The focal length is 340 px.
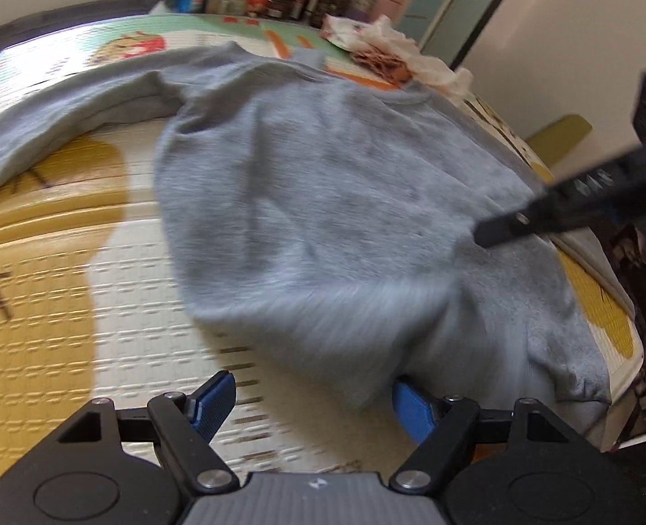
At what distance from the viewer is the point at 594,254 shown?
475 millimetres

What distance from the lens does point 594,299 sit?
394 millimetres

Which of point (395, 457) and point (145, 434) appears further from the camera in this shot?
point (395, 457)

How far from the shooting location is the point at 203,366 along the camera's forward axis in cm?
18.1

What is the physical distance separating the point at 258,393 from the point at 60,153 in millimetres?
280

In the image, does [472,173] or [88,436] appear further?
[472,173]

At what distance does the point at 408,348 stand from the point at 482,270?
194 millimetres

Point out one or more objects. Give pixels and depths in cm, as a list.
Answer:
- colourful play mat [65, 294]: 17.4 cm
- grey sweatshirt [315, 194]: 27.8 cm

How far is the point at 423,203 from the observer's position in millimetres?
326

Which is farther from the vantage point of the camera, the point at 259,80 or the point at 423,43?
the point at 423,43

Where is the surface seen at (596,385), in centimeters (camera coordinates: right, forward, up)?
(28.2, 24.6, -11.6)

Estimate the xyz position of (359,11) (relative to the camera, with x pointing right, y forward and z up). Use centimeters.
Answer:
(10.5, 75.6, 70.9)

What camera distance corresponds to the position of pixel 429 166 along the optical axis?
0.359 m

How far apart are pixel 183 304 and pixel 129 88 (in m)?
0.222

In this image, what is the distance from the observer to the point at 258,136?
0.282 metres

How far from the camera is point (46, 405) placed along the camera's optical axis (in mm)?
134

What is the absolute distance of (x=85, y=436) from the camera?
69 millimetres

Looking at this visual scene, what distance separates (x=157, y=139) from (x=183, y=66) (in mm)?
166
